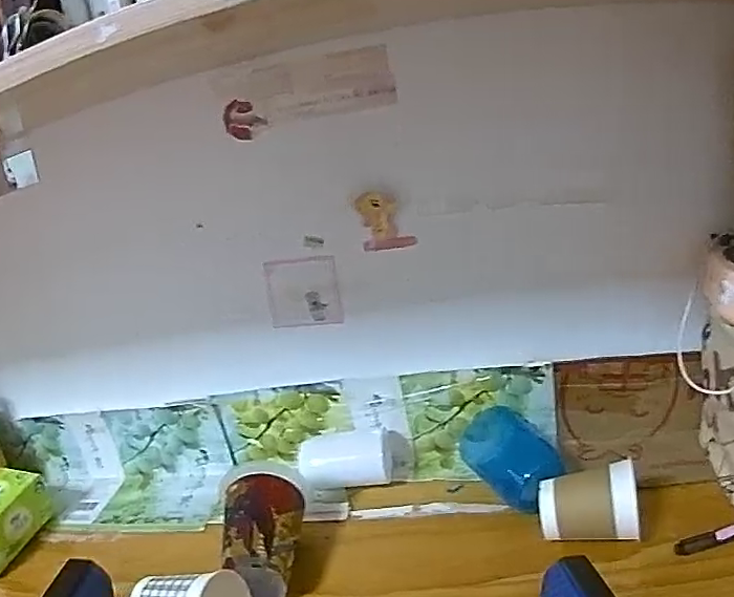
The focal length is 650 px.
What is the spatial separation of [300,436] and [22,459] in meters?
0.406

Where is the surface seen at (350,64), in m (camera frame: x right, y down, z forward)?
(-0.012, -0.212, 0.559)

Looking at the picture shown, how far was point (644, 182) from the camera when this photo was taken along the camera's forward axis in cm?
55.3

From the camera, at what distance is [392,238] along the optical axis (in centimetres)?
60.8

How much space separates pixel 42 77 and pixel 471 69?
36.6 cm

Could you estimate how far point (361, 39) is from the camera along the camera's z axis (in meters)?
0.550

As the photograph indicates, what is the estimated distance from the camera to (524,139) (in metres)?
0.559

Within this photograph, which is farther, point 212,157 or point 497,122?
point 212,157

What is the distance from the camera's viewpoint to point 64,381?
71.7cm

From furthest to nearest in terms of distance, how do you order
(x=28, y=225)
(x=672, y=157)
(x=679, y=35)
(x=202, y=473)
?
(x=202, y=473)
(x=28, y=225)
(x=672, y=157)
(x=679, y=35)

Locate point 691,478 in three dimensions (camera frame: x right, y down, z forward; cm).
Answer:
(31.6, 16.3, 55.1)

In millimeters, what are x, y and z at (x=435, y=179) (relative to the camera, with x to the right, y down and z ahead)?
(63, -109, 584)

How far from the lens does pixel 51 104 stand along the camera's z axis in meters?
0.472

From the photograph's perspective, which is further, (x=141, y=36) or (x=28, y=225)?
(x=28, y=225)

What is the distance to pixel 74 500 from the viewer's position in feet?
2.337

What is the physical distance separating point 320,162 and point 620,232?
285mm

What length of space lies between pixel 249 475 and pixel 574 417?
0.332 metres

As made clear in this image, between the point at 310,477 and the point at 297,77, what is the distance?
1.284 ft

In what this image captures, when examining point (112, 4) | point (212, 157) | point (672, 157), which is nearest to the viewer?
point (112, 4)

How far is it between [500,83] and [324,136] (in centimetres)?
16.7

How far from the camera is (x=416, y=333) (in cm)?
63.5

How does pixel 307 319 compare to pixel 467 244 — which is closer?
pixel 467 244

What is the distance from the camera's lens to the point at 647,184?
552mm
